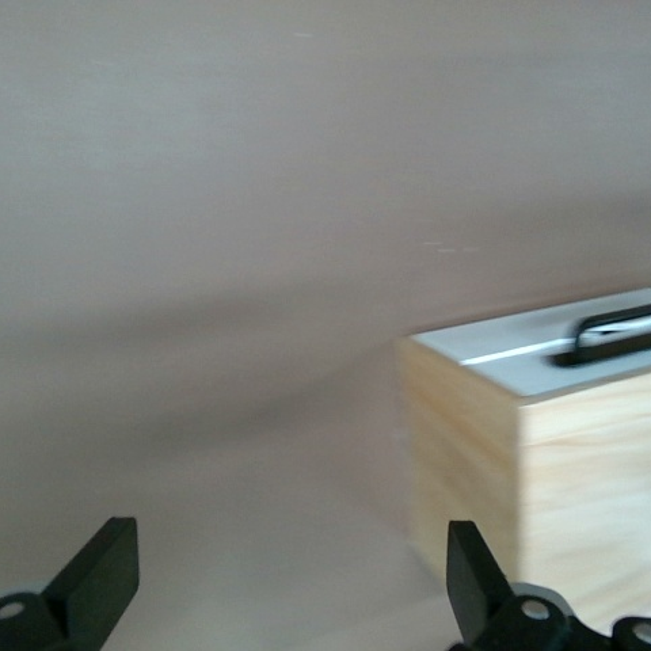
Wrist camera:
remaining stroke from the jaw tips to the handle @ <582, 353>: 0.29 metres
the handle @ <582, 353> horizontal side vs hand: Right
